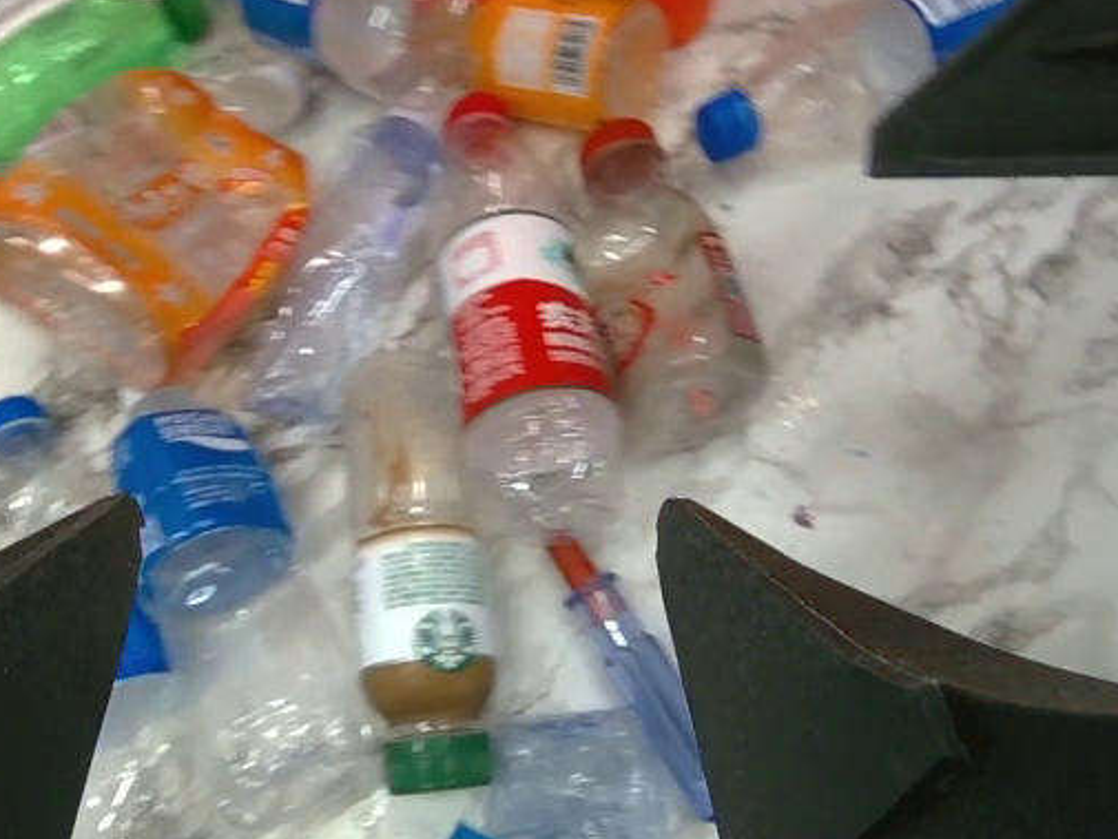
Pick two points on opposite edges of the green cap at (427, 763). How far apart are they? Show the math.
Actual size ≈ 3.8 cm
Opposite edges: (387, 768), (492, 755)
Size in the image = √((492 - 387)² + (768 - 755)²) = 106 px
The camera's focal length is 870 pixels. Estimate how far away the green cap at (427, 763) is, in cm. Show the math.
Depth = focal length × actual size / size in the image = 870 × 3.8 / 106 = 31.2 cm
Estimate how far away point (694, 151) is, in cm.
43.5
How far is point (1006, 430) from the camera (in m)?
0.352
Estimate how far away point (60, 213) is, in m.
0.348
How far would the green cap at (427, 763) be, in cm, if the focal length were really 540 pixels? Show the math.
Depth = focal length × actual size / size in the image = 540 × 3.8 / 106 = 19.4 cm
